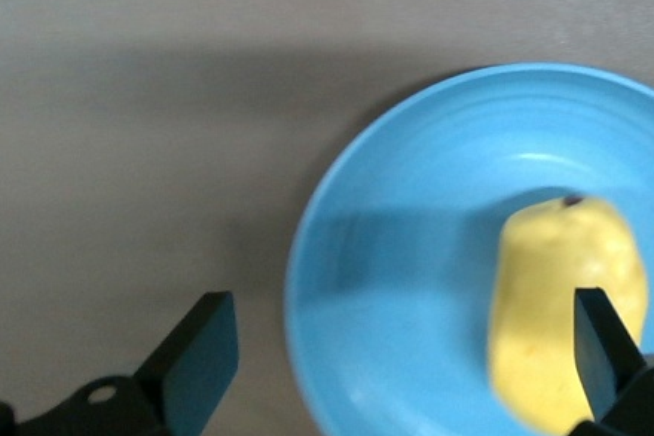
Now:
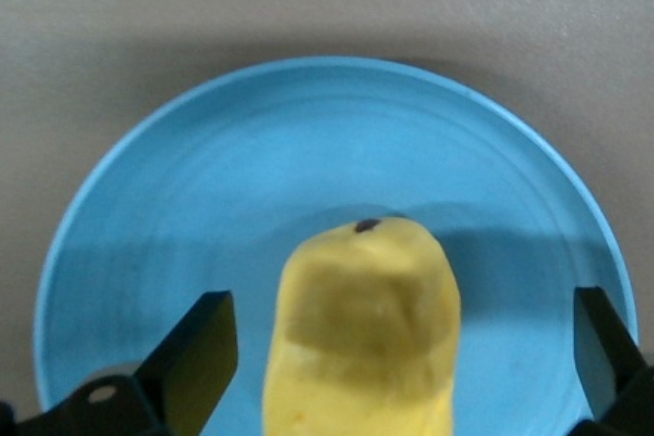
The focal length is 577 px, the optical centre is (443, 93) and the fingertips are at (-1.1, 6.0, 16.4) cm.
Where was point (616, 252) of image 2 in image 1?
out of view
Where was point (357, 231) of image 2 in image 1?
[566, 205]
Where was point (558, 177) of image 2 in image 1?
out of view
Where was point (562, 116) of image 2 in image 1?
out of view
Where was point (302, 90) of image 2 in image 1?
[510, 89]
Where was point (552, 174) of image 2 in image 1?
out of view
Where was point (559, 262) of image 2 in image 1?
out of view
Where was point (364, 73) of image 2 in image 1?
[566, 77]
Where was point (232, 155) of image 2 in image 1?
[450, 141]
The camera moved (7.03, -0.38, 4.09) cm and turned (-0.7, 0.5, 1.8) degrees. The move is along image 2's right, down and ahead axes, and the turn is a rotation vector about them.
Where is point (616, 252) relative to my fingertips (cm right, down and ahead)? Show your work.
Same point in image 1: out of view, so can't triangulate
Depth by eye: about 18.2 cm
Right of the camera = (x - centre x) * depth / focal length = (616 - 443) * 18.2 / 577 = 5.5 cm
Down from the camera = (y - centre y) * depth / focal length = (252 - 93) * 18.2 / 577 = 5.0 cm
From the fingertips = (right, down, depth) - fingertips = (5.5, 5.0, 18.2) - (-1.1, 6.0, 16.4) = (6.6, -1.0, 1.8) cm
Between the fingers? no
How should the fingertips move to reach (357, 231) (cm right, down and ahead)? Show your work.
Same point in image 1: (566, 205)
Lens distortion: small
Corrected for the turn = (566, 205) rotated by (0.7, -0.5, -1.8) degrees = (564, 194)
Shift in x = 564 - 357 = 207 px
Pixels from centre = 564 - 443 = 121 px
Depth = (focal length * move right - pixels from centre * move ahead) / shift = (577 * 7.03 - 121 * 4.09) / 207 = (4056.31 - 494.89) / 207 = 3561.42 / 207 = 17.2 cm
Right of the camera = (x - centre x) * depth / focal length = (357 - 443) * 17.2 / 577 = -2.6 cm
Down from the camera = (y - centre y) * depth / focal length = (231 - 93) * 17.2 / 577 = 4.1 cm
From the fingertips = (right, down, depth) - fingertips = (-2.6, 4.1, 17.2) - (-1.1, 6.0, 16.4) = (-1.5, -1.9, 0.8) cm
Between the fingers? maybe
